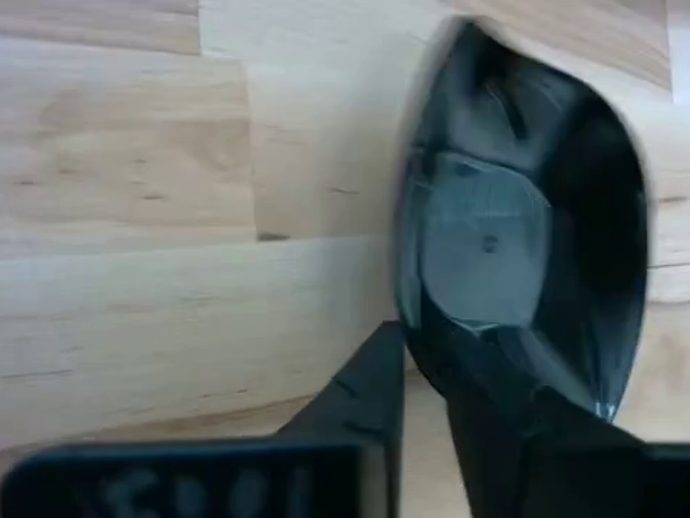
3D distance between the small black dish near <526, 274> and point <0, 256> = 0.118 m.
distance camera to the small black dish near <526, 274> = 0.121 m.
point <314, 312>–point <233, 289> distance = 0.020 m.
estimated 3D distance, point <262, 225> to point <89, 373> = 0.047 m.
